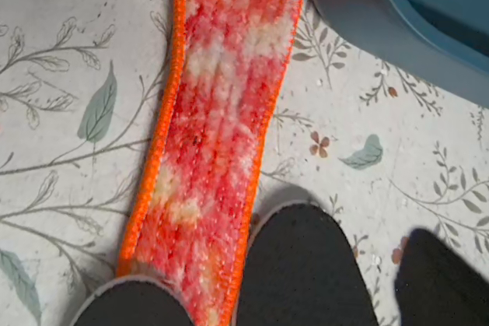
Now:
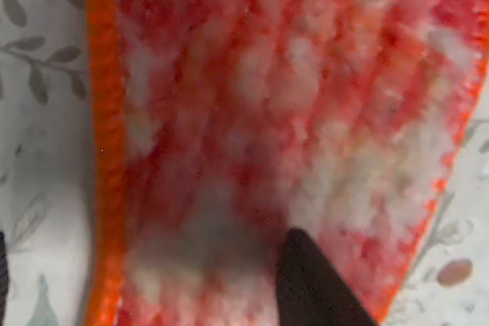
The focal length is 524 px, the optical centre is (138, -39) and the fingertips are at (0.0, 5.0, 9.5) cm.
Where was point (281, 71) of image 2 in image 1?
out of view
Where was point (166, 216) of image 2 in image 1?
[201, 41]
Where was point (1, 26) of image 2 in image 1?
out of view
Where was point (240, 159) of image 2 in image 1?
[225, 24]
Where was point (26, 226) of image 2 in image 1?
[106, 37]
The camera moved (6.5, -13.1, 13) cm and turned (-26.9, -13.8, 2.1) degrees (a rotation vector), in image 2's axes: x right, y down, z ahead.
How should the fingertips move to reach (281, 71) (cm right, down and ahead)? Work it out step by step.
Same point in image 1: out of view, so can't triangulate
Estimated depth ≈ 9.8 cm
Right of the camera ≈ 2.7 cm
Down from the camera ≈ 1.9 cm
Offset = (right, down, depth) − fingertips = (2.7, 1.9, 9.8) − (0.0, 5.0, 9.5) = (2.7, -3.1, 0.3) cm
If I closed now, would that point be between the fingertips? no
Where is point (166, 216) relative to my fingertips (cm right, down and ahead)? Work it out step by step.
Same point in image 1: (201, 41)
Lens distortion: small
Without the rotation = (201, 41) rotated by (26.9, 13.8, -2.1) degrees = (342, -221)
Disparity in y = -221 − 216 = -437 px
Pixels from centre = -221 − (-39) = -182 px
Depth = (focal length × move down − pixels from centre × move ahead) / disparity = (524 × (-13.1) − (-182) × 13) / (-437) = (-6864.4 − (-2366)) / (-437) = -4498.4 / (-437) = 10.3 cm
Right of the camera ≈ 0.5 cm
Down from the camera ≈ 4.7 cm
Offset = (right, down, depth) − fingertips = (0.5, 4.7, 10.3) − (0.0, 5.0, 9.5) = (0.5, -0.3, 0.8) cm
If I closed now, would that point be between the fingertips? maybe
